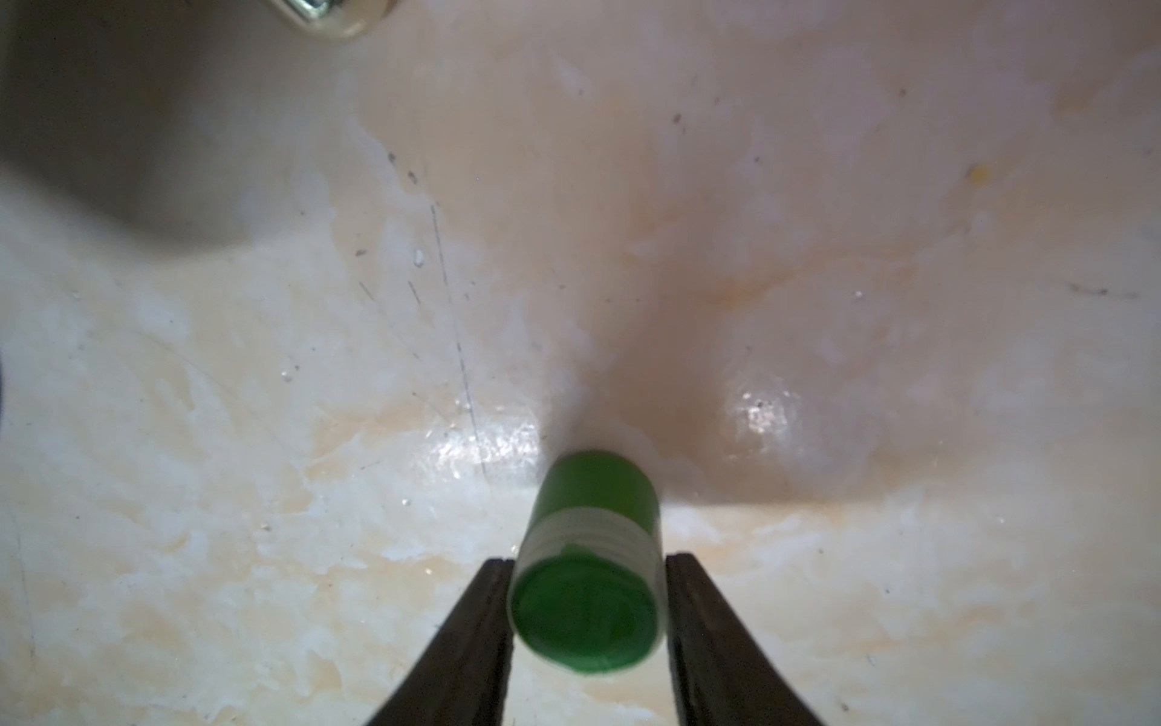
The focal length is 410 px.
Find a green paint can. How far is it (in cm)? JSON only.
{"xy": [586, 596], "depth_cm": 7.7}
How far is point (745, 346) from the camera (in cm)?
9.5
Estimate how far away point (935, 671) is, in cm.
11.9
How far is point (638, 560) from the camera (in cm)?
7.9
